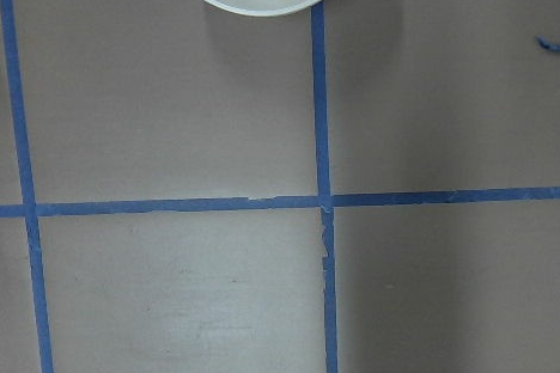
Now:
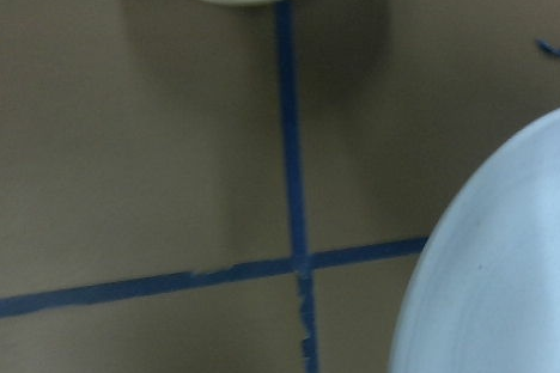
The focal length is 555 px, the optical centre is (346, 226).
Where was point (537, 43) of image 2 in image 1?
[537, 41]
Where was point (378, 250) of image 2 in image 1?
[384, 197]
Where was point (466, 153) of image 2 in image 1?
[463, 128]
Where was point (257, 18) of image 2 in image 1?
[304, 23]
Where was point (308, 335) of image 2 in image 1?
[326, 254]
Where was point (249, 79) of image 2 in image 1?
[296, 67]
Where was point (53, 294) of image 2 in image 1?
[162, 203]
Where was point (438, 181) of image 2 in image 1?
[438, 148]
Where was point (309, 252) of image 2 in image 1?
[331, 194]
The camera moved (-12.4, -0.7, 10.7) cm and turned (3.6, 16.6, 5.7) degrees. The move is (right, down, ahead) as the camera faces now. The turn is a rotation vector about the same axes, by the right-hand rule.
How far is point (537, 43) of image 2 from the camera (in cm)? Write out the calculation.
Same point in image 1: (537, 41)
Lens distortion: small
Without the rotation = (537, 41) rotated by (-3.6, -16.6, -5.7) degrees = (351, 78)
Parallax in x = 351 - 537 = -186 px
Pixels from centre = 351 - 346 = 5 px
Depth = (focal length × move right - pixels from centre × move ahead) / parallax = (555 × (-12.4) - 5 × 10.7) / (-186) = (-6882 - 53.5) / (-186) = -6935.5 / (-186) = 37.3 cm
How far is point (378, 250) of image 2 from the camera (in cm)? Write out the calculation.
Same point in image 1: (384, 197)
Lens distortion: small
Without the rotation = (384, 197) rotated by (-3.6, -16.6, -5.7) degrees = (220, 236)
Parallax in x = 220 - 378 = -158 px
Pixels from centre = 220 - 346 = -126 px
Depth = (focal length × move right - pixels from centre × move ahead) / parallax = (555 × (-12.4) - (-126) × 10.7) / (-158) = (-6882 - (-1348.2)) / (-158) = -5533.8 / (-158) = 35.0 cm
